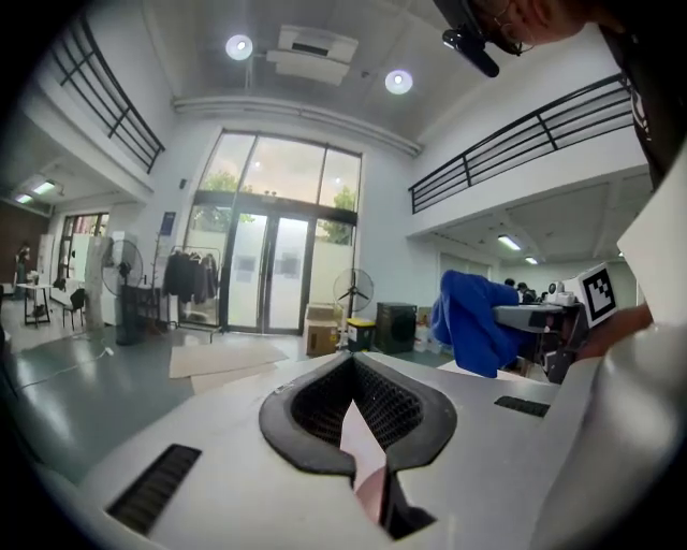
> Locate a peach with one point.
This photo doesn't show any peach.
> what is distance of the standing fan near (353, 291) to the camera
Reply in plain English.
Along the camera's viewing axis, the standing fan near (353, 291) is 9 feet out.
